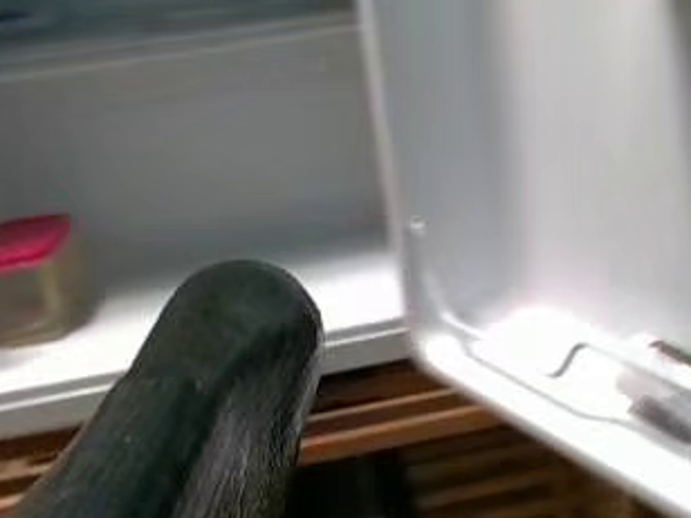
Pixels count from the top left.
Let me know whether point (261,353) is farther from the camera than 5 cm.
yes
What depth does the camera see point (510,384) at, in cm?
44.0 cm
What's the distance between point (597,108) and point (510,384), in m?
0.140 m
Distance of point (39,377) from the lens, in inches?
24.3 in
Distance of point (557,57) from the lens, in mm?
403 mm
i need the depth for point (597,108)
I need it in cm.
38.9 cm
